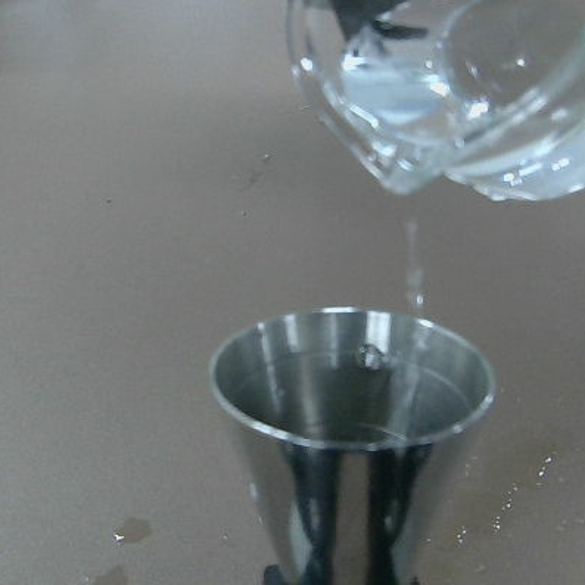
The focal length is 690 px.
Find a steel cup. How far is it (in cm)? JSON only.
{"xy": [352, 445], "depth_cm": 9.5}
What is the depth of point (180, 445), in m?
0.317
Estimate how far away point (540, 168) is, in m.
0.104
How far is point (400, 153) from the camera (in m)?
0.107
